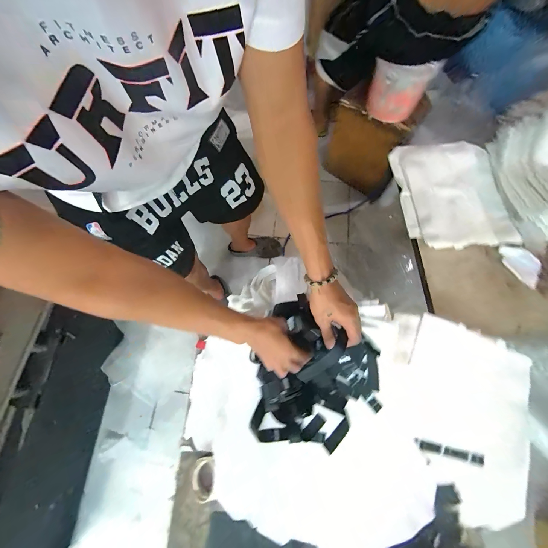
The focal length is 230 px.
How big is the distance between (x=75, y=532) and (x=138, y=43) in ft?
4.63

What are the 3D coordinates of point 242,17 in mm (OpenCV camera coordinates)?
(-28, -228, 208)

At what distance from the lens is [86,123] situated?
0.20 m

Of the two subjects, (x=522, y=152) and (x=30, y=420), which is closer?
(x=30, y=420)

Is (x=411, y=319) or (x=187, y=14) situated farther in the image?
(x=411, y=319)

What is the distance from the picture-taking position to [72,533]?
82.6 centimetres

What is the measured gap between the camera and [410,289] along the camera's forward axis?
38.81 inches

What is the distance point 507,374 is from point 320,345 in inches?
23.50

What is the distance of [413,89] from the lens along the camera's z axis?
0.80 meters

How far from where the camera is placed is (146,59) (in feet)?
0.62

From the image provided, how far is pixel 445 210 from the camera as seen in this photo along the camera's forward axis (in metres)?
0.86

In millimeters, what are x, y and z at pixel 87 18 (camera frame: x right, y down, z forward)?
(-124, -169, 155)

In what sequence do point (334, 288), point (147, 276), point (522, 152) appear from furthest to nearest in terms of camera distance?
point (522, 152) → point (334, 288) → point (147, 276)

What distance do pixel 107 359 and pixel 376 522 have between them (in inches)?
41.58

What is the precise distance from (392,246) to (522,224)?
40.8 cm

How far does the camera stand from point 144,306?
11.23 inches

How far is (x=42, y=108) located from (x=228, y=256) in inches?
39.99

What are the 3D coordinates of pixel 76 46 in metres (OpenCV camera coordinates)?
(-0.148, -0.171, 0.176)

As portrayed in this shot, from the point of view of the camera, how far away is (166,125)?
294 millimetres

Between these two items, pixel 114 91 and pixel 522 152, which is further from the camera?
pixel 522 152

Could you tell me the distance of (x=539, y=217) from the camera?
75.3 centimetres

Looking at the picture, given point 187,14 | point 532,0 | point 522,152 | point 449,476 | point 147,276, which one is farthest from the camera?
point 532,0

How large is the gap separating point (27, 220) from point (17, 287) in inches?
2.55
